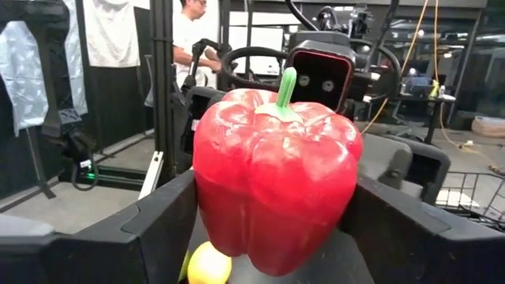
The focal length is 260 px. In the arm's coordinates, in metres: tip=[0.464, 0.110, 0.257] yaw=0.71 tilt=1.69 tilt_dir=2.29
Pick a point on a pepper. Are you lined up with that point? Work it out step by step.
Pepper: at (275, 173)
Spot straight below the gripper: (276, 183)
Offset right in the picture ≈ -0.004 m
Offset up in the picture ≈ -0.026 m (measured parallel to the ground, though from here the point appears above the landing spot)
Picture right, in the arm's axes = (cos(yaw), sin(yaw)) = (cos(0.71), sin(0.71)) = (0.758, 0.652)
Picture up, in the arm's axes = (-sin(yaw), cos(yaw)) = (-0.652, 0.758)
Move = offset right × picture right + offset up × picture up = -0.004 × (0.758, 0.652) + (-0.026) × (-0.652, 0.758) = (0.014, -0.022) m
Goal = tip + move = (0.464, 0.110) + (0.014, -0.022) = (0.478, 0.088) m
Distance to move = √(0.014² + (-0.022)²) = 0.026 m
Lined up (within 0.02 m)? 0.026 ≥ 0.02, so no
